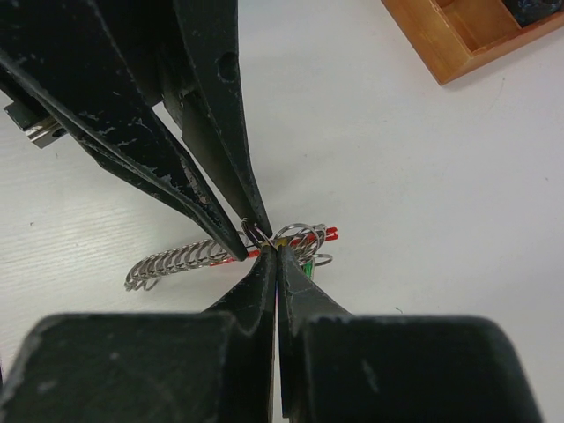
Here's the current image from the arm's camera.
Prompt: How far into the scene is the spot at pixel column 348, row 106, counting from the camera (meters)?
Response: Close to 0.354 m.

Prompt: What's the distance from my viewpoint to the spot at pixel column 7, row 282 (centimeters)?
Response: It's roughly 24.8 cm from the lens.

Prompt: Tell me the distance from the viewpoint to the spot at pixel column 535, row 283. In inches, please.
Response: It's roughly 13.8 in from the lens.

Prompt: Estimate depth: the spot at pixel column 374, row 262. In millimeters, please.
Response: Looks like 316 mm.

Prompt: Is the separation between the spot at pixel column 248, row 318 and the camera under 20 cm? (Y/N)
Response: Y

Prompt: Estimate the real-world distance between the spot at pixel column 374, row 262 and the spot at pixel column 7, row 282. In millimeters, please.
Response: It's about 293 mm.

